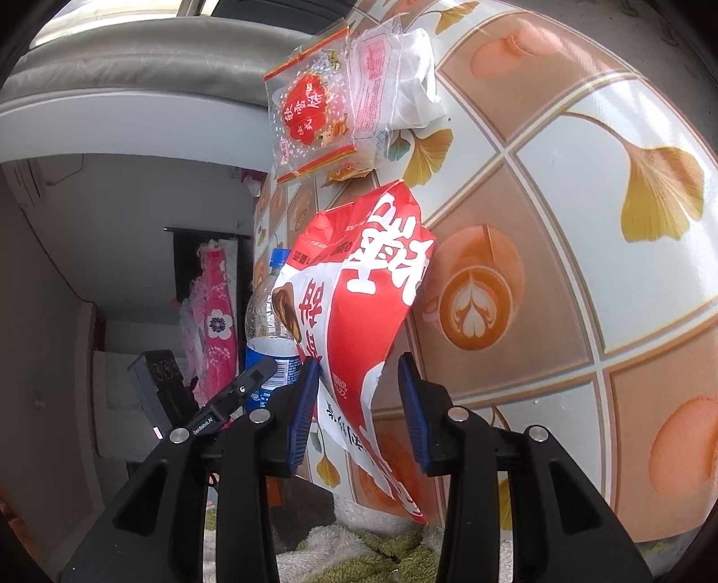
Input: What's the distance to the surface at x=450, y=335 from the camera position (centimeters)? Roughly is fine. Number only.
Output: 14
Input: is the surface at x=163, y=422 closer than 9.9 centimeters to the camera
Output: no
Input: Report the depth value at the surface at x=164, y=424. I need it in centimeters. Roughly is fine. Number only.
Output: 19
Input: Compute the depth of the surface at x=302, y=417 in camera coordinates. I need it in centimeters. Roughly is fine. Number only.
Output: 9
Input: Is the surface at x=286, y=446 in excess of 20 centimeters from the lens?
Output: no
